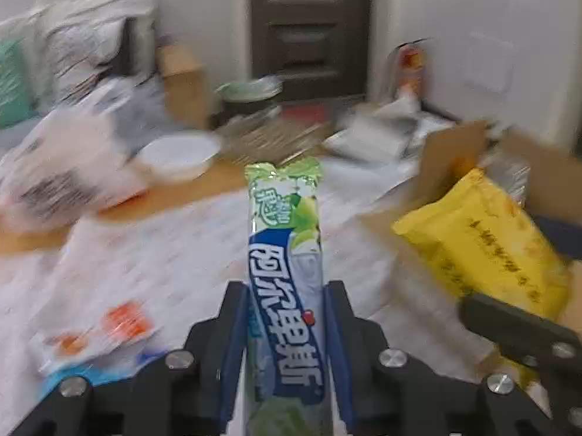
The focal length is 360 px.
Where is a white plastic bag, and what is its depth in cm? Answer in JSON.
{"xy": [69, 170], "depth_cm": 41.0}
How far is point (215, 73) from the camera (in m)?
1.763
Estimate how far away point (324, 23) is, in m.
2.069
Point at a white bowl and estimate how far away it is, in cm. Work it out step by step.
Position in the image: (180, 157)
Opposite edges: (142, 163), (219, 150)
Span in the image = sqrt((219 - 142)^2 + (163 - 150)^2) = 78 px
Actual span ≈ 13.3 cm
Depth = focal length * actual span / span in the image = 360 * 13.3 / 78 = 61.4 cm
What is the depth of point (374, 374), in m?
0.076
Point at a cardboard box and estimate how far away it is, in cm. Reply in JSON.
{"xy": [571, 191], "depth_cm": 28.8}
